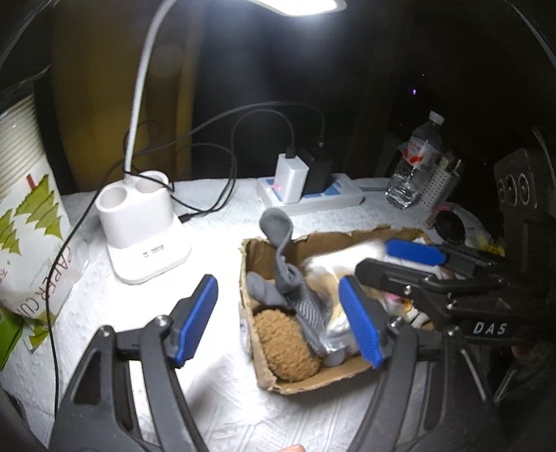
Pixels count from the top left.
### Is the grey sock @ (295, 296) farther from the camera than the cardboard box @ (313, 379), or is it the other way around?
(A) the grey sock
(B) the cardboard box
(A)

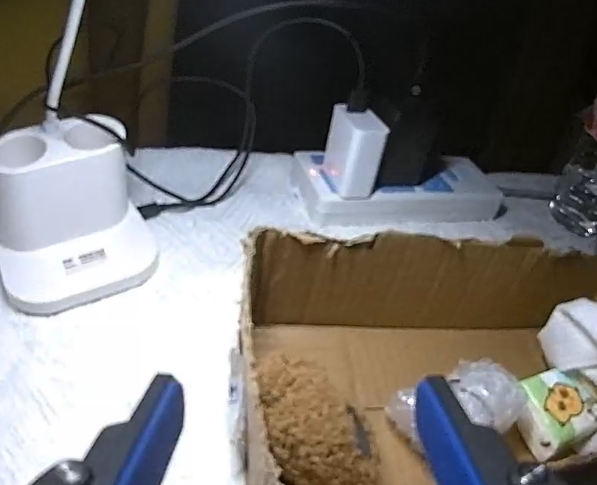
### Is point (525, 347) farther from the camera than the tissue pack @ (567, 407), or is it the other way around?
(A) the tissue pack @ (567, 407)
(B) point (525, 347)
(B)

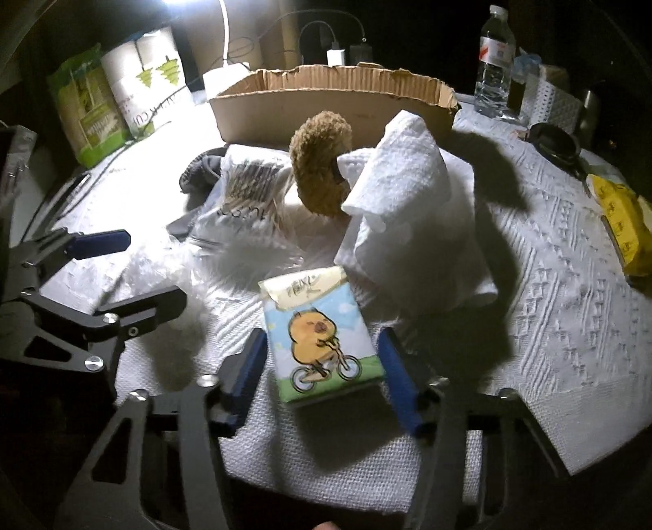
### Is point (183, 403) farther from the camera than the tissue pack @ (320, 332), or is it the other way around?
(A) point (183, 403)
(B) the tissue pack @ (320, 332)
(B)

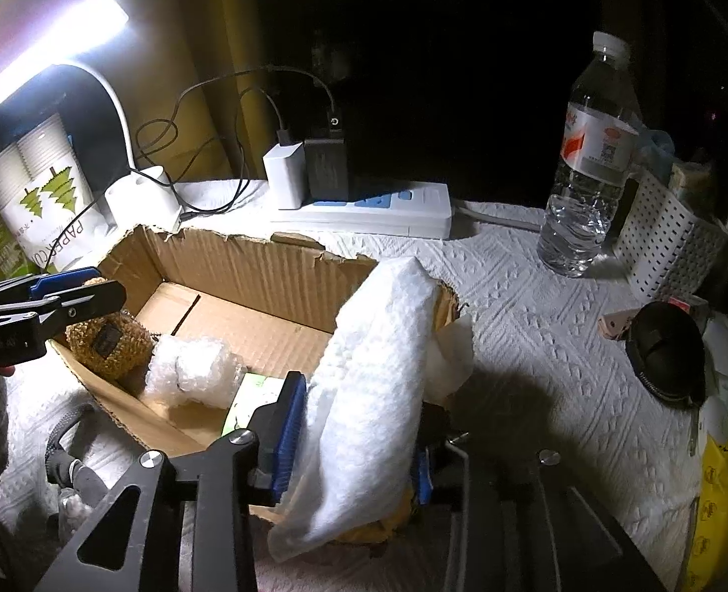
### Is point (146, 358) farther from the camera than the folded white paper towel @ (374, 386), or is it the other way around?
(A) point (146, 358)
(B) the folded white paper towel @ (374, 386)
(A)

